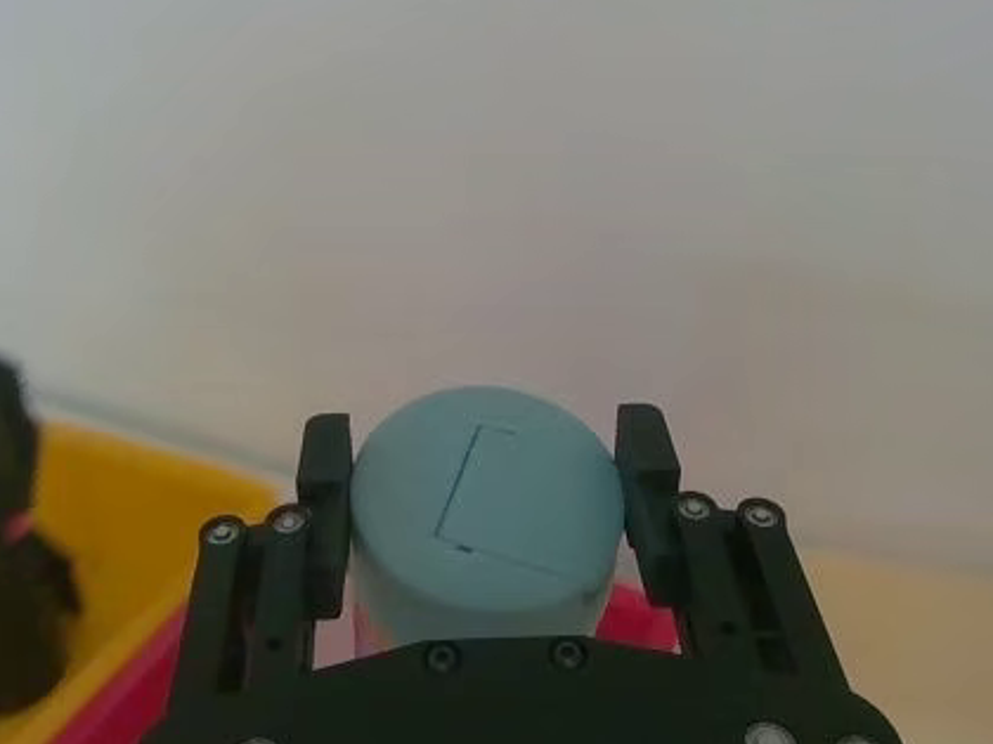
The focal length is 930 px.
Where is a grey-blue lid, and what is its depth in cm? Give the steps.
Position in the image: (488, 497)
Endpoints: (352, 519), (619, 505)
Size in pixels = √((619 - 352)² + (519 - 505)²) = 267 px
True size ≈ 4.6 cm
Depth = focal length × true size / size in pixels = 930 × 4.6 / 267 = 16.0 cm
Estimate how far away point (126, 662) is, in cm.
33.0
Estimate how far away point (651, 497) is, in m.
0.158
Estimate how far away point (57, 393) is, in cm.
62.9
